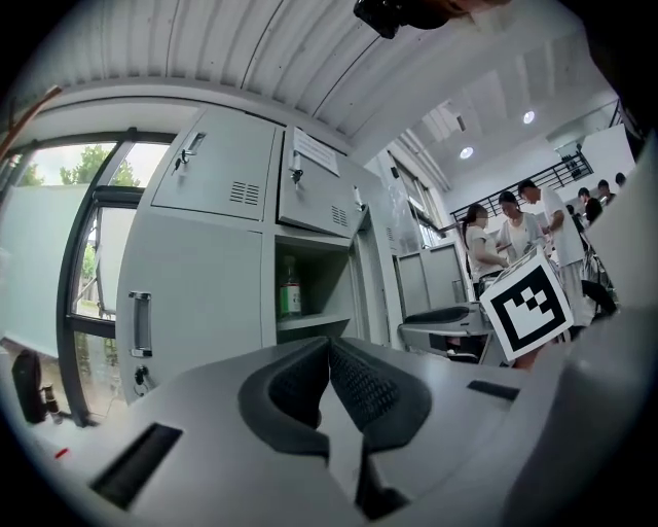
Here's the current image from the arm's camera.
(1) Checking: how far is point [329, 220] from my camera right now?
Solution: 18.4 in or so.
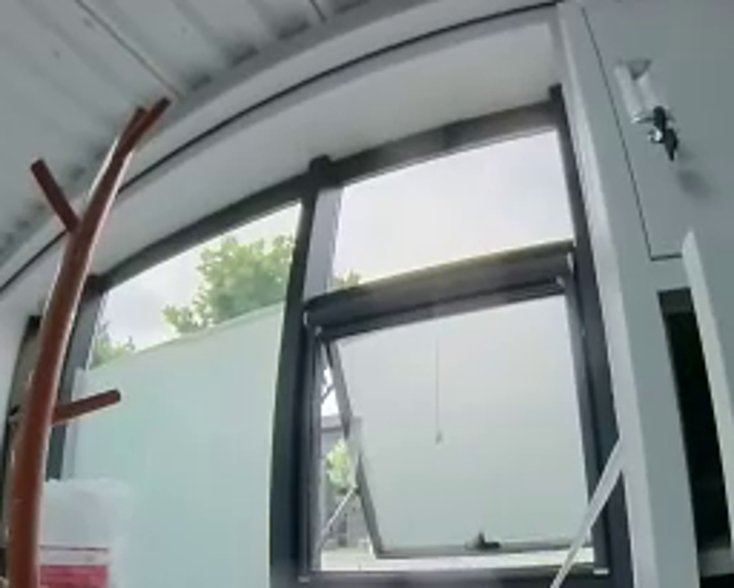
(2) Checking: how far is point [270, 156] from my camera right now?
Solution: 79.5 in or so.
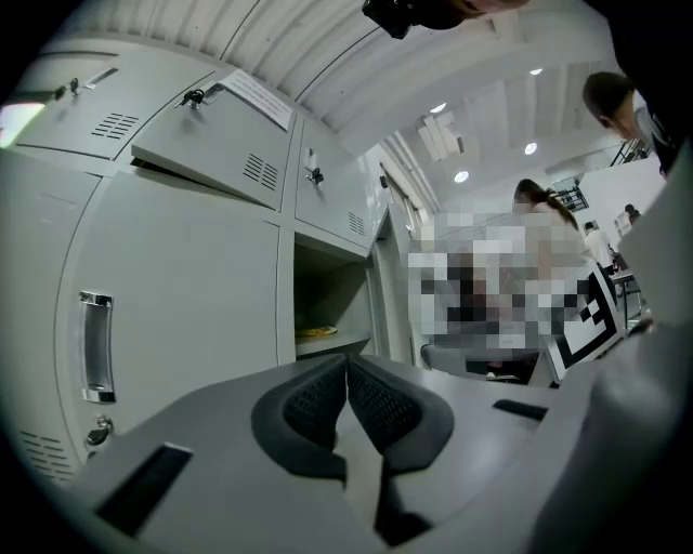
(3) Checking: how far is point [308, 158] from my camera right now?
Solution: 14.8 in or so.
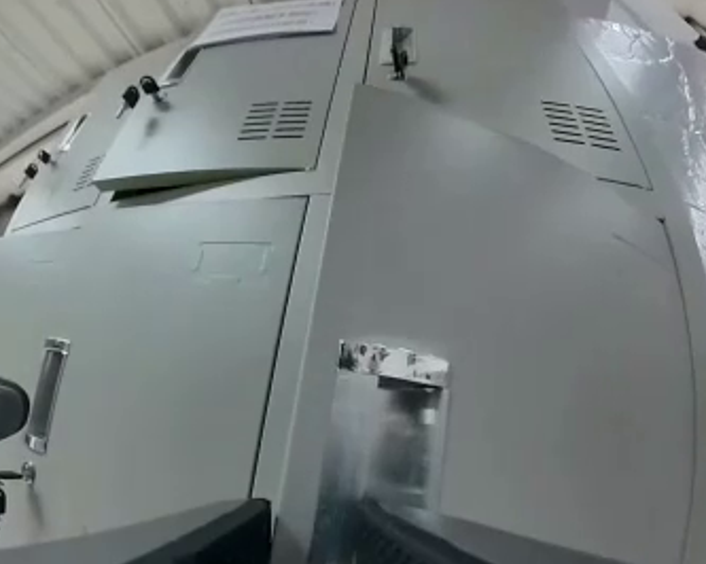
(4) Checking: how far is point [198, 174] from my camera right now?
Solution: 11.4 in or so.
